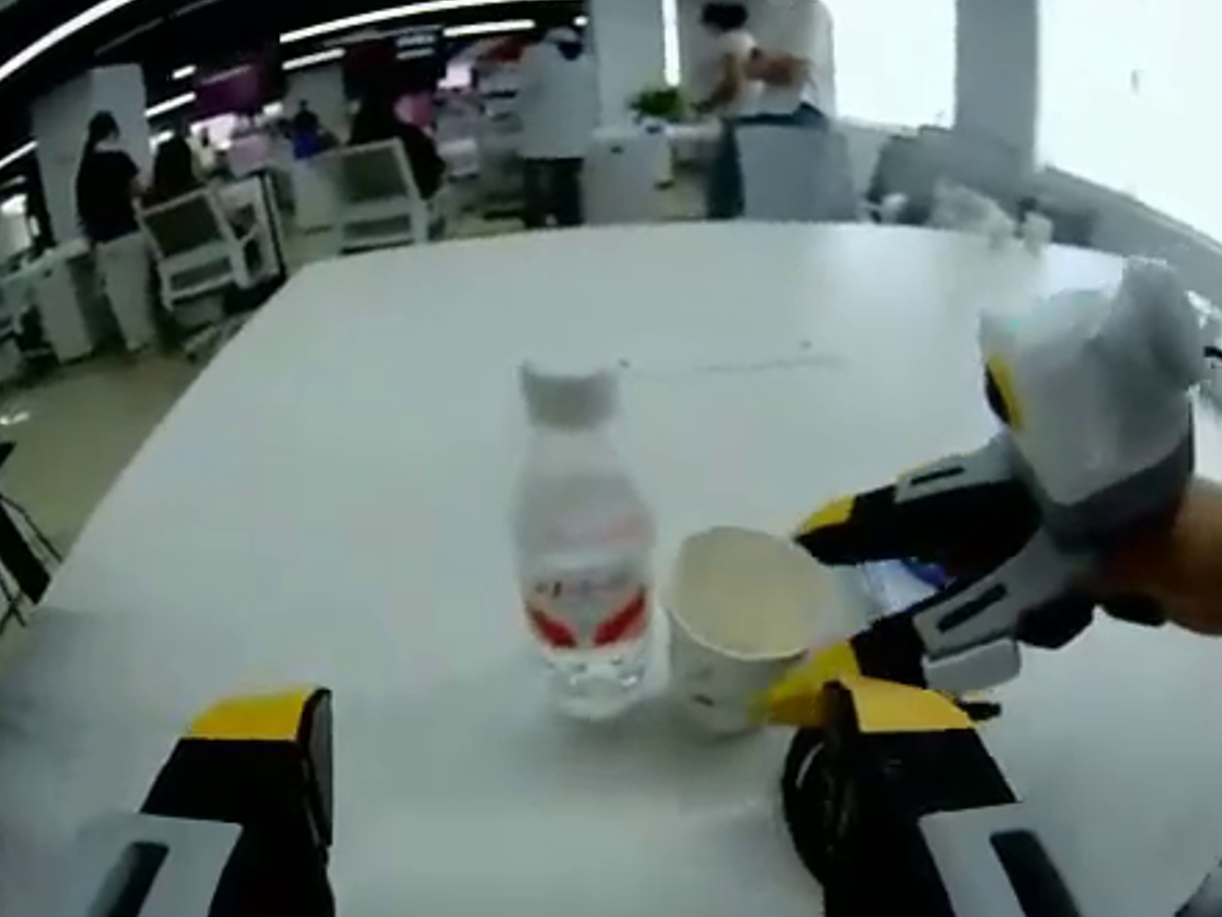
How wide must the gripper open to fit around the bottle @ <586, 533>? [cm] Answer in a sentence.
I'd say 4.9 cm.

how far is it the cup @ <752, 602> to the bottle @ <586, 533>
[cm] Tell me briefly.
Straight line: 10.4 cm.

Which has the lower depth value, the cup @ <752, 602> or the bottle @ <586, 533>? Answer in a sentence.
It looks like the bottle is nearer.

